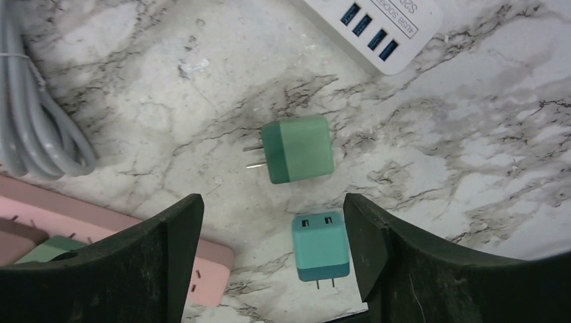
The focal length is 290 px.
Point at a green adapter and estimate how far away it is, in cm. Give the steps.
Position in the image: (296, 138)
Edge pixels: (283, 120), (293, 181)
Apparent span = sqrt((293 - 283)**2 + (181 - 120)**2) = 62 px
Actual span ~ 4.2 cm
Distance from the camera = focal length * actual span / apparent span = 290 * 4.2 / 62 = 19.6 cm
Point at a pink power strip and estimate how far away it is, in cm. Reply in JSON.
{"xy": [34, 206], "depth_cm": 20.8}
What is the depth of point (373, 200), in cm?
23.5
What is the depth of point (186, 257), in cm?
12.3
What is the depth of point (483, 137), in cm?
21.9
